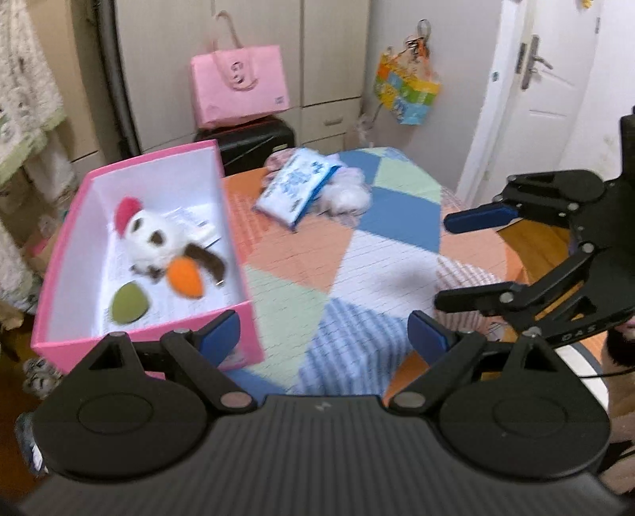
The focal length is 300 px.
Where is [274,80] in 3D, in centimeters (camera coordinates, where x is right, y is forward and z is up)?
(-16.1, 90.6, 57.1)

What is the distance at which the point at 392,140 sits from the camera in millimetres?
1279

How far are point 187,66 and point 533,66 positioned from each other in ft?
3.995

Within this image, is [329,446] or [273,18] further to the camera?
[273,18]

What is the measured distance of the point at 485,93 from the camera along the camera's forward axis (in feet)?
2.504

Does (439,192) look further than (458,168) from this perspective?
No

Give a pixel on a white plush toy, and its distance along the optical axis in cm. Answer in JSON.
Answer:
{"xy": [158, 237], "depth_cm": 30.5}

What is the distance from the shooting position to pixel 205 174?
0.409m

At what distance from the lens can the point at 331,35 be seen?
1013 millimetres

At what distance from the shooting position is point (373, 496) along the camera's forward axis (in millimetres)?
32

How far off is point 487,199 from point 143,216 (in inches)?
50.07

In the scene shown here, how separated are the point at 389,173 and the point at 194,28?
0.835m

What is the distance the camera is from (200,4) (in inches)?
26.57

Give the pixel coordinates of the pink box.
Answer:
[246,317]

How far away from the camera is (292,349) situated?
0.288m

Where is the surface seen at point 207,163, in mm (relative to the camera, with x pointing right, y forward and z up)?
(-165, 399, 119)

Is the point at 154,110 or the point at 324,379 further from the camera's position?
the point at 154,110

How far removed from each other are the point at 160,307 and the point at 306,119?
44.70 inches

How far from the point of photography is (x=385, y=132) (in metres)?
1.303
